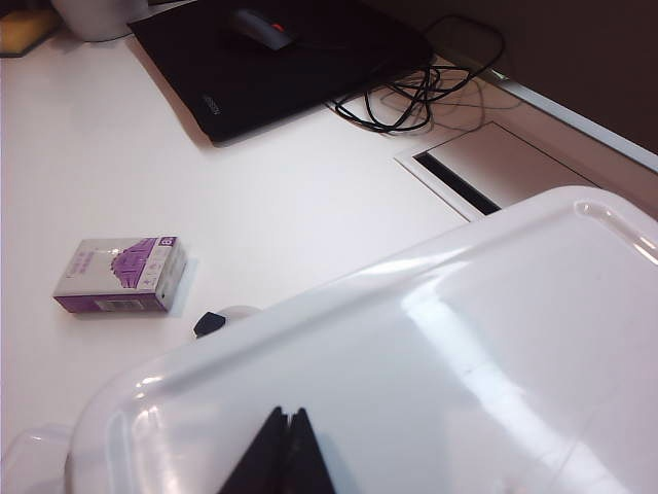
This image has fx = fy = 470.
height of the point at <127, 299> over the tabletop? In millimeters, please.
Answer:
Around 19 millimetres
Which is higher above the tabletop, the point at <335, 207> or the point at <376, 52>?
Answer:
The point at <376, 52>
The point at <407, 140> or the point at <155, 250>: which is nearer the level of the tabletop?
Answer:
The point at <407, 140>
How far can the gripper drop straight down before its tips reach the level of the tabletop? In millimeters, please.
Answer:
Around 175 millimetres
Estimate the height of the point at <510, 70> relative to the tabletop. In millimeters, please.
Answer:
Around 34 millimetres
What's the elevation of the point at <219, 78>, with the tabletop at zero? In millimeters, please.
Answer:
Around 25 millimetres
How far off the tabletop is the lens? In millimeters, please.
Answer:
Around 269 millimetres
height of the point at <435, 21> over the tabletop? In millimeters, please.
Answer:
Around 47 millimetres
